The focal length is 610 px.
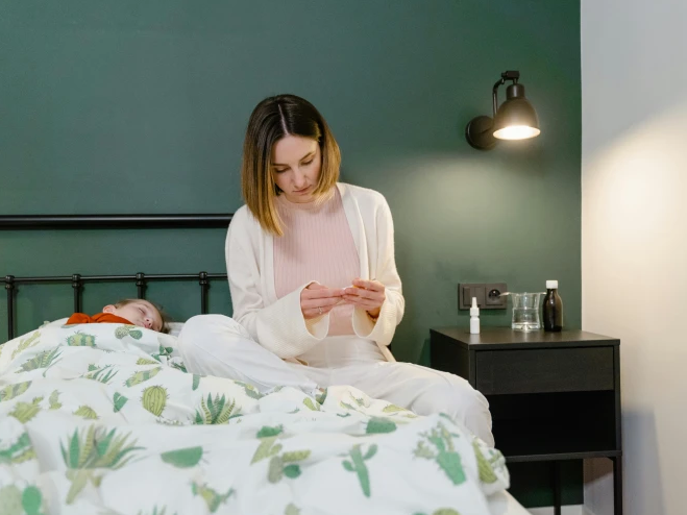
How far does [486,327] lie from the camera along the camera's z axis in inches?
79.3

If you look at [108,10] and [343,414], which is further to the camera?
[108,10]

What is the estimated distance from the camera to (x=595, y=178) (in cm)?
201

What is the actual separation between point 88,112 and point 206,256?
581 millimetres

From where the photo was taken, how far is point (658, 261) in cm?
167

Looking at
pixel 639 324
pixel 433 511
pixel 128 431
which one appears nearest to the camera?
pixel 433 511

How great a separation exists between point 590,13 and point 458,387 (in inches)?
56.2

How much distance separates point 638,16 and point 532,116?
1.31 ft

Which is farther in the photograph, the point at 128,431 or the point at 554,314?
the point at 554,314

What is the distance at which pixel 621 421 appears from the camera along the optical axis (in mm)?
1788

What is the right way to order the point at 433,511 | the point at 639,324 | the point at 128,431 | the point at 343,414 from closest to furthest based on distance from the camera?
1. the point at 433,511
2. the point at 128,431
3. the point at 343,414
4. the point at 639,324

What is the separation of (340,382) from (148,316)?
591mm

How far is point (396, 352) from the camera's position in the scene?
2030 millimetres

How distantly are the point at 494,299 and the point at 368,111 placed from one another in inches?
29.8

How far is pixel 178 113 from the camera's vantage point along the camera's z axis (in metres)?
1.95

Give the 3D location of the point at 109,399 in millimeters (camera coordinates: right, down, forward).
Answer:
(-384, 234, 1006)

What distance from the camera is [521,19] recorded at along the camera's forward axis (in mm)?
2099

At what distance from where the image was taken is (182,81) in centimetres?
195

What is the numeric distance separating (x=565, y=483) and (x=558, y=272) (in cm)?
71

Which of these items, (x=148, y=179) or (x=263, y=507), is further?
(x=148, y=179)

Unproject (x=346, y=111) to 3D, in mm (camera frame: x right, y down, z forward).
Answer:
(10, -483, 2019)

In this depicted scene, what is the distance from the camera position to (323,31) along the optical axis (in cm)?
201

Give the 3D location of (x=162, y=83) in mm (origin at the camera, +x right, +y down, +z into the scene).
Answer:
(-576, -552, 1945)
